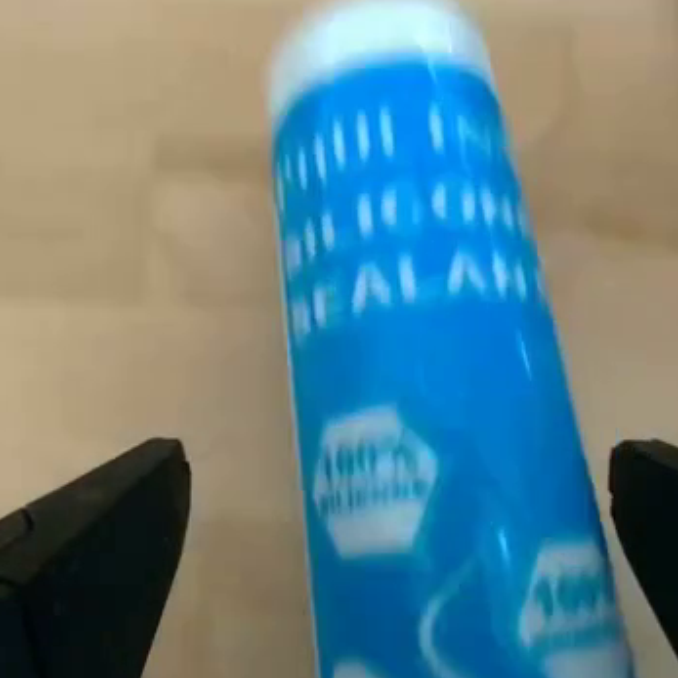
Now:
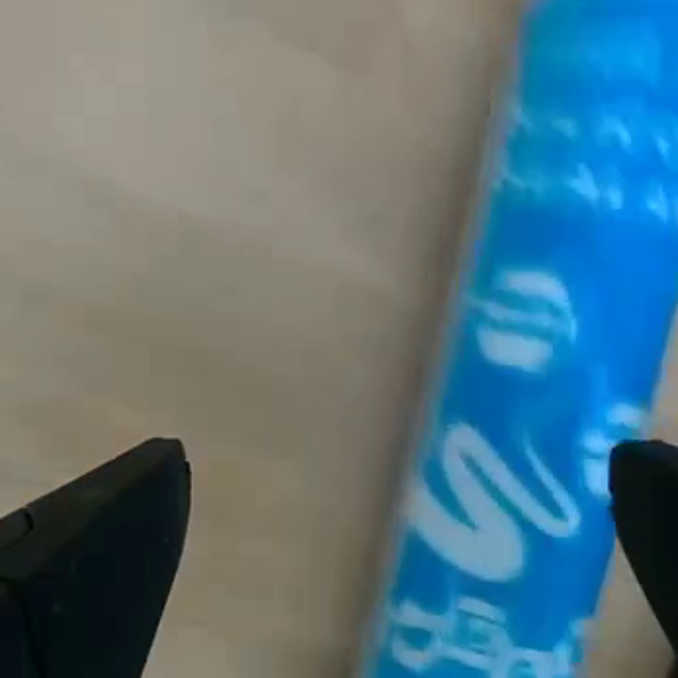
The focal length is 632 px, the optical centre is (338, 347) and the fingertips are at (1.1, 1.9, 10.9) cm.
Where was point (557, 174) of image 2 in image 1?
[339, 293]
